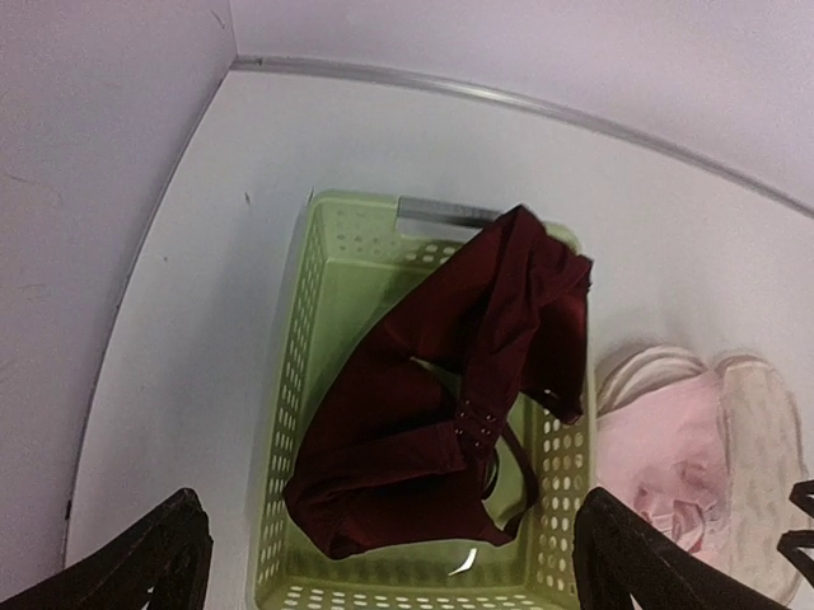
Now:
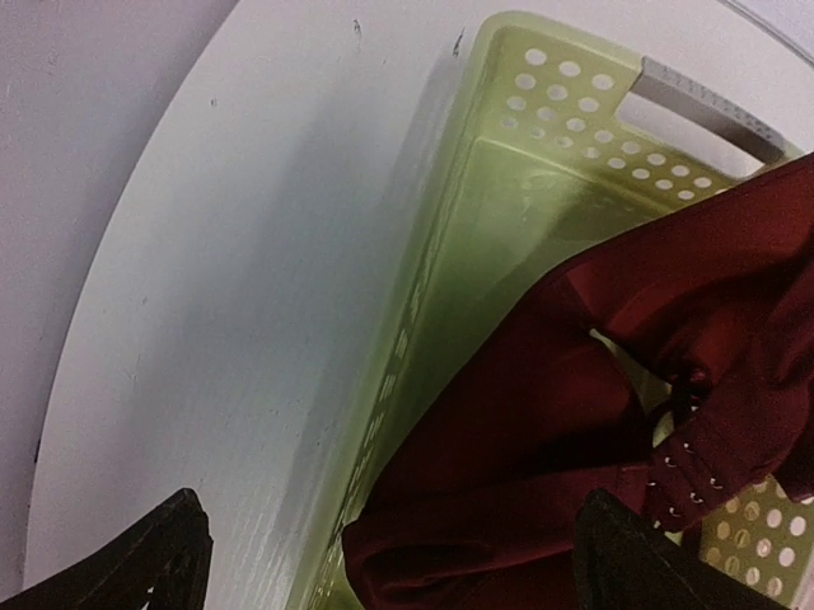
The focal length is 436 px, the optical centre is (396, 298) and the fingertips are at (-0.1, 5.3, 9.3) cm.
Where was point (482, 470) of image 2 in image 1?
[352, 436]
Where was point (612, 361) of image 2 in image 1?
[426, 372]
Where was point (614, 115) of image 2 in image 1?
[395, 231]
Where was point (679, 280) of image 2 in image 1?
[443, 314]
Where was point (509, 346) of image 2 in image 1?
[356, 368]
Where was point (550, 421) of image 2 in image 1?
[392, 409]
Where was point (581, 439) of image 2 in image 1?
[413, 416]
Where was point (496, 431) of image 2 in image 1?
[357, 415]
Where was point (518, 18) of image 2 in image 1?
[327, 195]
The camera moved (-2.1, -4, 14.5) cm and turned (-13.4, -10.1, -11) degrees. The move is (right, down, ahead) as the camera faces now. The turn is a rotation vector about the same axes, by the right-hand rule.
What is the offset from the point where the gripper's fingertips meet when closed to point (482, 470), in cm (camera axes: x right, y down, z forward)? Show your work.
Same point in image 1: (352, 436)
Lens distortion: small
With the camera's turn undone = (352, 436) rotated by (13.4, 10.1, 11) degrees = (414, 327)
Parallax in y = 327 - 470 = -143 px
Pixels from centre = 327 - 298 = 29 px
Depth = (focal length × move down - pixels from centre × move ahead) / parallax = (436 × (-4) - 29 × 14.5) / (-143) = (-1744 - 420.5) / (-143) = -2164.5 / (-143) = 15.1 cm
Right of the camera ≈ 3.2 cm
Down from the camera ≈ 6.4 cm
Offset = (right, down, depth) - fingertips = (3.2, 6.4, 15.1) - (-0.1, 5.3, 9.3) = (3.3, 1.1, 5.8) cm
Between the fingers? no
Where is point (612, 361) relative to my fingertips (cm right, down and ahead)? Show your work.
Same point in image 1: (426, 372)
Lens distortion: too large to triangulate
Estimated depth ≈ 17.4 cm
Right of the camera ≈ 9.5 cm
Down from the camera ≈ 2.8 cm
Offset = (right, down, depth) - fingertips = (9.5, 2.8, 17.4) - (-0.1, 5.3, 9.3) = (9.6, -2.5, 8.1) cm
Between the fingers? no
